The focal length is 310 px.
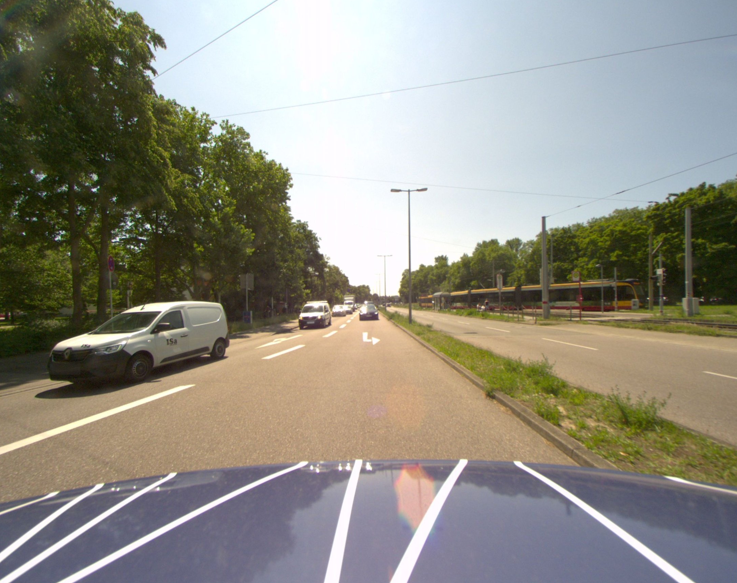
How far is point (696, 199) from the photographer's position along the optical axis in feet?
142

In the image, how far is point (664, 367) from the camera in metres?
7.74

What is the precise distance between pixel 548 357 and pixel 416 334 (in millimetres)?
6261

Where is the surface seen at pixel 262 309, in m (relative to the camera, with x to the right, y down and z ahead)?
(-13.46, 2.34, 38.34)

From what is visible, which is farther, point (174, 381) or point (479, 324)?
point (479, 324)

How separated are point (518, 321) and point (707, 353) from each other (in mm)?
12635

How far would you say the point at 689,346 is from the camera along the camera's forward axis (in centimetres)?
1088

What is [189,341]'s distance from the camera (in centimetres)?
798

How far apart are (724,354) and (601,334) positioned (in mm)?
5384

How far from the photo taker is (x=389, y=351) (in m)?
10.5

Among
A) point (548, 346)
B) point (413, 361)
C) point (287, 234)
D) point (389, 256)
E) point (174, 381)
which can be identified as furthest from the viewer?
point (389, 256)

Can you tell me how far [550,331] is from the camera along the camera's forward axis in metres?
16.5

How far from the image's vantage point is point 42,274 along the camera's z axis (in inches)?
1079

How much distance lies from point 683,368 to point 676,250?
50850 mm

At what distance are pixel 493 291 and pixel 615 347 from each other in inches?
1501

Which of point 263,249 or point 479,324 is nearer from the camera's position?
point 479,324

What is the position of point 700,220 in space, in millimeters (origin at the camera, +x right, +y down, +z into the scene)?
(42393, -9000, 41625)

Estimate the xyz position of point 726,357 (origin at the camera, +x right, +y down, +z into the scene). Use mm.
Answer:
(10086, 1885, 9032)

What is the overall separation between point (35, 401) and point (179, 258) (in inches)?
657

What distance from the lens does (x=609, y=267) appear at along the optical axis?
5194 cm

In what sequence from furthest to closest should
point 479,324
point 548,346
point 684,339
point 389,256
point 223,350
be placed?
point 389,256
point 479,324
point 684,339
point 548,346
point 223,350

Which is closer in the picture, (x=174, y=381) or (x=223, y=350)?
(x=174, y=381)

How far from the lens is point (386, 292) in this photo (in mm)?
47010
